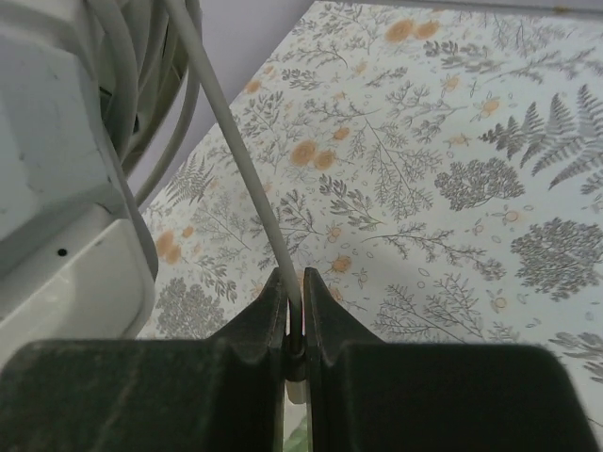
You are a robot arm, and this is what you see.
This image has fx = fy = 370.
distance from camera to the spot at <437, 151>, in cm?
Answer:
36.4
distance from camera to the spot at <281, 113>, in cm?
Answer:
54.5
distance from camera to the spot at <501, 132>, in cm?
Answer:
33.4
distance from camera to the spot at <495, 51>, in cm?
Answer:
37.8
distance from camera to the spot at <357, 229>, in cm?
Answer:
37.8
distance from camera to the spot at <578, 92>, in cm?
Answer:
31.1
